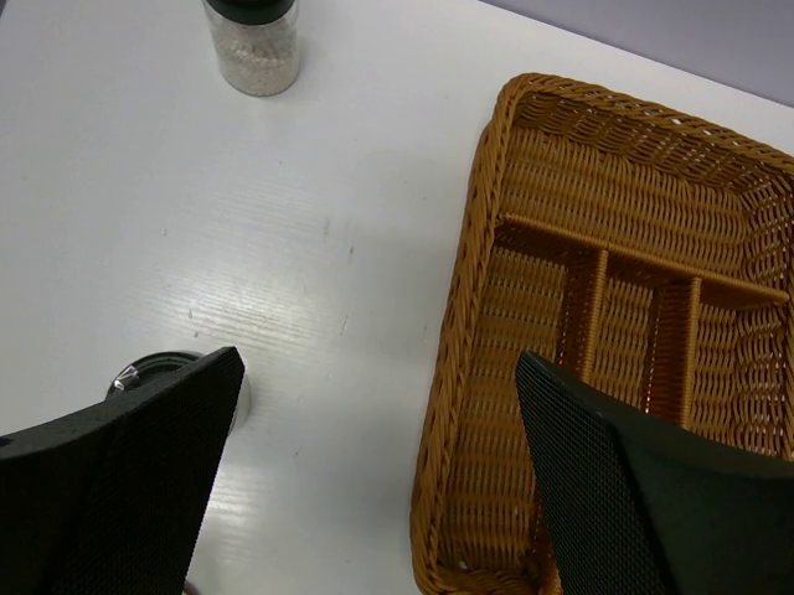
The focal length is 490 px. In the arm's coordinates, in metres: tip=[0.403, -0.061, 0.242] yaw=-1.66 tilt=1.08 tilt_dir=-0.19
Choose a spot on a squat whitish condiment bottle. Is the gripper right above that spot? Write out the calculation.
Squat whitish condiment bottle: pixel (254, 31)
Going straight down, the gripper lands at: (332, 378)
Error right in the image: about -0.064 m
Error up in the image: about 0.221 m
Image right, in the arm's axes = (cos(yaw), sin(yaw)) = (cos(-1.66), sin(-1.66)) = (-0.089, -0.996)
Image up, in the arm's axes = (-sin(yaw), cos(yaw)) = (0.996, -0.089)
Move = error right * image right + error up * image up = -0.064 * (-0.089, -0.996) + 0.221 * (0.996, -0.089) = (0.226, 0.044) m
Target = tip + move = (0.403, -0.061) + (0.226, 0.044) = (0.629, -0.017) m
Length of the move = sqrt(0.226^2 + 0.044^2) = 0.230 m
Lined up (within 0.02 m)? 0.230 >= 0.02, so no
